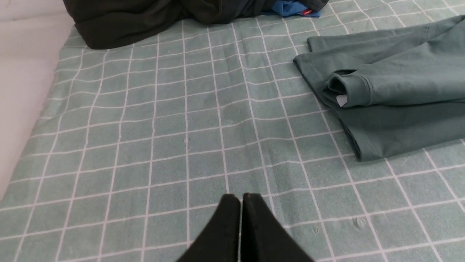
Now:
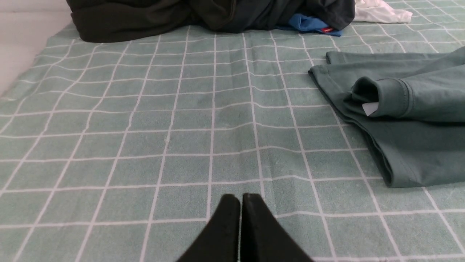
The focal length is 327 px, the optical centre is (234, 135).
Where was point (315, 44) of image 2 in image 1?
[297, 29]
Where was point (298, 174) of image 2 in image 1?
[291, 159]
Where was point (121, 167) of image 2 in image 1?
[156, 168]
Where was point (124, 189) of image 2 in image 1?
[163, 186]
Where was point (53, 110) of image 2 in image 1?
[88, 124]
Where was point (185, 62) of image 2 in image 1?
[186, 61]
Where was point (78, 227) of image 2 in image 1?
[137, 220]
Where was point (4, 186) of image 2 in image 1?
[72, 195]
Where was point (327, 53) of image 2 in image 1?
[308, 39]
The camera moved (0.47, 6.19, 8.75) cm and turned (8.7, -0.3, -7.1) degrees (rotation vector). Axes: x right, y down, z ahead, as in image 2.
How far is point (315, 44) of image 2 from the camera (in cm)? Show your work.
Match in image 1: (297, 29)
Lens distortion: small
Without the rotation = (297, 29) rotated by (-8.7, 0.3, 7.1) degrees = (306, 90)
Parallax in y = 90 - 44 = 46 px
Pixels from centre = 90 - 135 = -45 px
Depth = (focal length * move down - pixels from centre * move ahead) / parallax = (327 * 6.19 - (-45) * 8.75) / 46 = (2024.13 - (-393.75)) / 46 = 2417.88 / 46 = 52.6 cm
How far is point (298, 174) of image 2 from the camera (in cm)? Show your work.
Match in image 1: (291, 159)
Lens distortion: small
Without the rotation = (291, 159) rotated by (-8.7, 0.3, 7.1) degrees = (288, 217)
Parallax in y = 217 - 174 = 43 px
Pixels from centre = 217 - 135 = 82 px
Depth = (focal length * move down - pixels from centre * move ahead) / parallax = (327 * 6.19 - 82 * 8.75) / 43 = (2024.13 - 717.5) / 43 = 1306.63 / 43 = 30.4 cm
